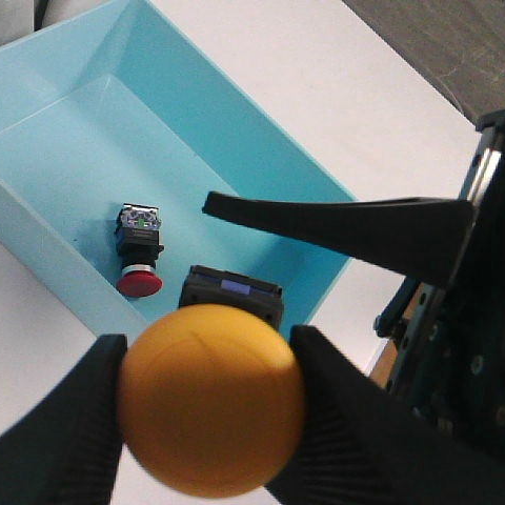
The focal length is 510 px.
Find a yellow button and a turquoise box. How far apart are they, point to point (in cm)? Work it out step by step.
Yellow button: pixel (213, 400), depth ≈ 9.7 cm
Turquoise box: pixel (23, 158), depth ≈ 47.2 cm
Difference in the image plane ≈ 20.3 cm
Depth difference = 47.2 − 9.7 = 37.5 cm
Total distance = √(difference in the image plane² + depth difference²) = √(20.3² + 37.5²) = 42.6 cm
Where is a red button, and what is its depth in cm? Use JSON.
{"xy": [140, 276], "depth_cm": 43.0}
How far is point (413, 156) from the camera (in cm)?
73.6
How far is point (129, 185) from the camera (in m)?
0.51
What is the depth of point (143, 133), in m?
0.54
